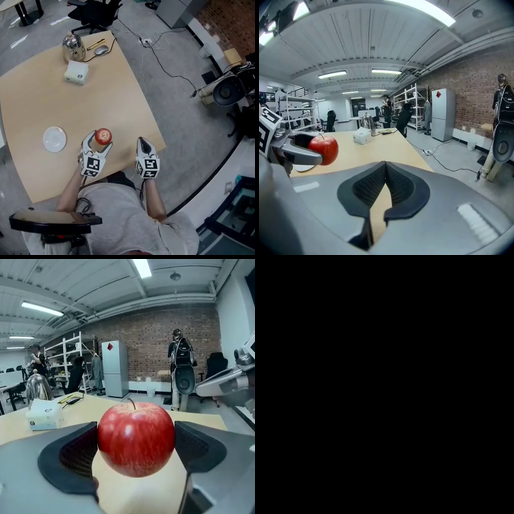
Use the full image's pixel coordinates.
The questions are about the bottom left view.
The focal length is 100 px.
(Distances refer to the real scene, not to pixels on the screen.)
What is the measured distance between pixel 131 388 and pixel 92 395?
125.3cm

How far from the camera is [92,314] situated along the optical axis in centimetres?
272.7

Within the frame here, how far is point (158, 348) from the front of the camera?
2.440 meters

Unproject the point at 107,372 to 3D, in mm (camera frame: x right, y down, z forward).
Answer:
(-527, -383, 2552)

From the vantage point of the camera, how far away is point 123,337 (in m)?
2.746

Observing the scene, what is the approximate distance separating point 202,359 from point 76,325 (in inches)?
179.28

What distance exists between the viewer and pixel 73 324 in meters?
3.129

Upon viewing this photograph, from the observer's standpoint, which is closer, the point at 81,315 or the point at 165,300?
the point at 165,300

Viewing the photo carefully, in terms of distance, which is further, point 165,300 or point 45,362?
point 45,362

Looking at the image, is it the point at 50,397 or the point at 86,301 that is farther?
the point at 86,301

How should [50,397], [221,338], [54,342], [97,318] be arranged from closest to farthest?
[50,397] → [221,338] → [97,318] → [54,342]

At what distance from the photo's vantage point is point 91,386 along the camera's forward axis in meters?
3.119

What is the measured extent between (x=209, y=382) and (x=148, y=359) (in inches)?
103.81

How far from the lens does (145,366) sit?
2721 mm

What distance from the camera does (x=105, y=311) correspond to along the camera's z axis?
2.301m

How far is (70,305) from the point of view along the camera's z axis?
6.384ft

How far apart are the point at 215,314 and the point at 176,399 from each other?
8.218 feet

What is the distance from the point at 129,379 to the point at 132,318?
6.184ft

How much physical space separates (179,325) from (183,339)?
3.908 ft

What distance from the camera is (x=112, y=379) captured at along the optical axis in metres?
2.568

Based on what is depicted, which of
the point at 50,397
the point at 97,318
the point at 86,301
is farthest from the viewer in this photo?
the point at 97,318

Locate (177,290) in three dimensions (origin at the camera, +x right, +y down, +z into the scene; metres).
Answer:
(1.275, -2.471, 1.603)

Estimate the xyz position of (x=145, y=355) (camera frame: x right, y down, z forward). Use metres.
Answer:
(0.519, -0.871, 2.636)
